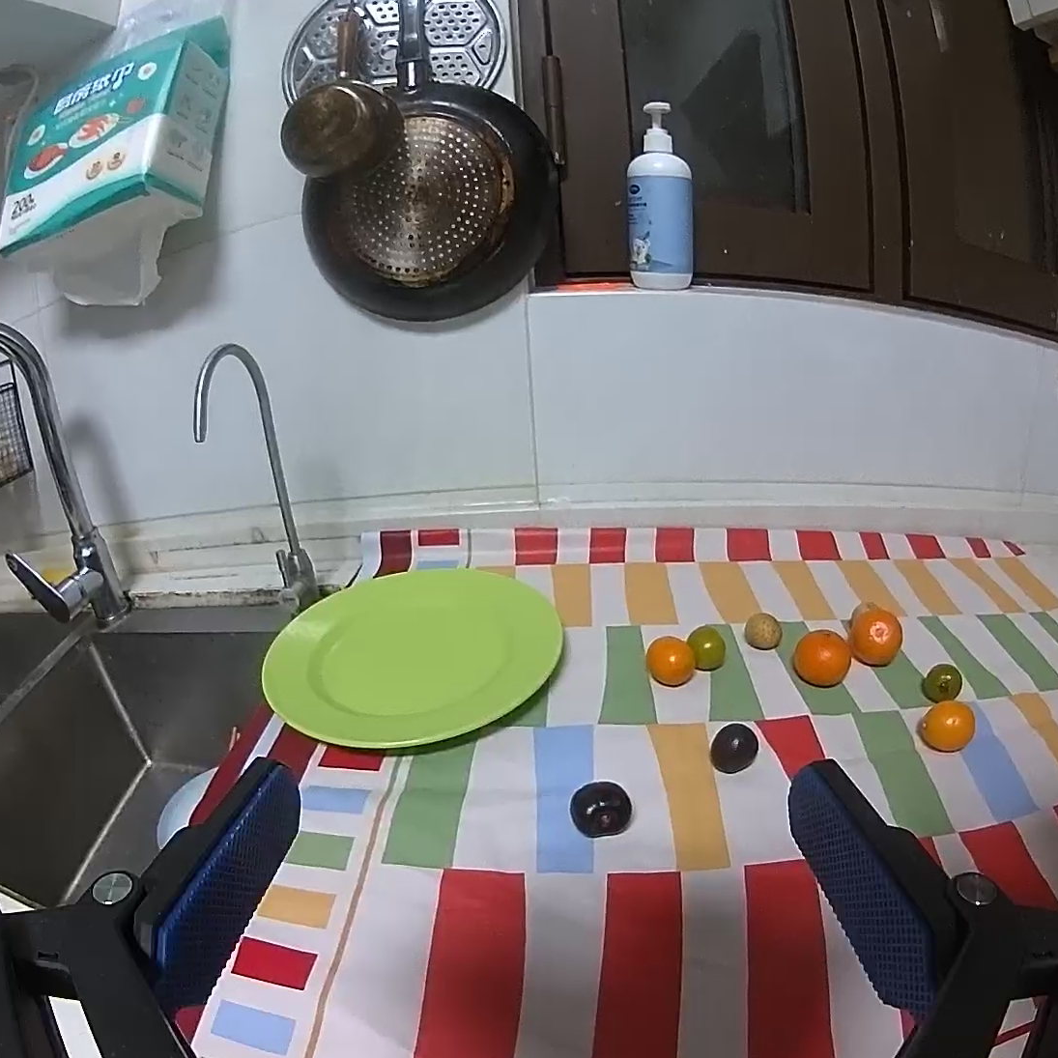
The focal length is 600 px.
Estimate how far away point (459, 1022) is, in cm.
19.8
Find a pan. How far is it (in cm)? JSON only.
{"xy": [430, 237], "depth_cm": 41.8}
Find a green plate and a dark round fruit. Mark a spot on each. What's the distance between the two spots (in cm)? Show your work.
Green plate: pixel (403, 660), depth ≈ 42.4 cm
Dark round fruit: pixel (601, 808), depth ≈ 27.7 cm
Gap in the image plane ≈ 14.2 cm
Depth gap = 42.4 - 27.7 = 14.7 cm
Total distance = √(gap in the image plane² + depth gap²) = √(14.2² + 14.7²) = 20.4 cm
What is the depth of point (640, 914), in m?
0.243
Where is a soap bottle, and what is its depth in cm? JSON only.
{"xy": [660, 241], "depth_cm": 45.6}
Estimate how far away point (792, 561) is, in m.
0.539
